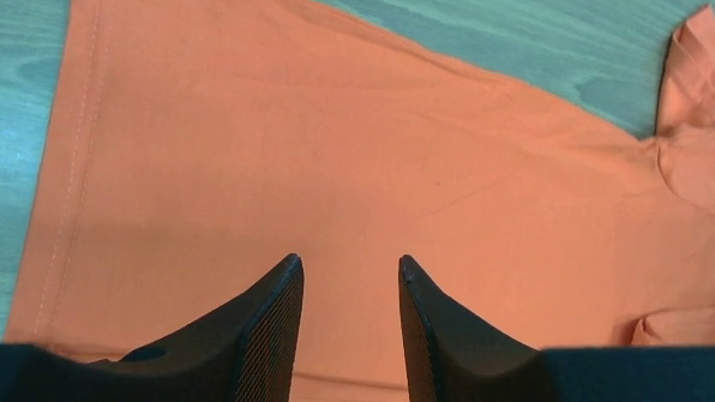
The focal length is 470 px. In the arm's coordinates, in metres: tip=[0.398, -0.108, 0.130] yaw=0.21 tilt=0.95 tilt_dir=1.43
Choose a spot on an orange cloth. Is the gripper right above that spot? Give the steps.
Orange cloth: at (240, 125)
Where the gripper would land: (264, 239)
Error right in the picture ~ -0.013 m
Error up in the picture ~ 0.060 m
Picture right, in the arm's axes = (cos(yaw), sin(yaw)) = (cos(0.21), sin(0.21)) = (0.978, 0.208)
Picture up, in the arm's axes = (-sin(yaw), cos(yaw)) = (-0.208, 0.978)
Move = error right * picture right + error up * picture up = -0.013 * (0.978, 0.208) + 0.060 * (-0.208, 0.978) = (-0.025, 0.056) m
Target = tip + move = (0.398, -0.108) + (-0.025, 0.056) = (0.373, -0.052) m
Distance to move = sqrt((-0.025)**2 + 0.056**2) = 0.061 m
Lined up (within 0.02 m)? 0.061 >= 0.02, so no
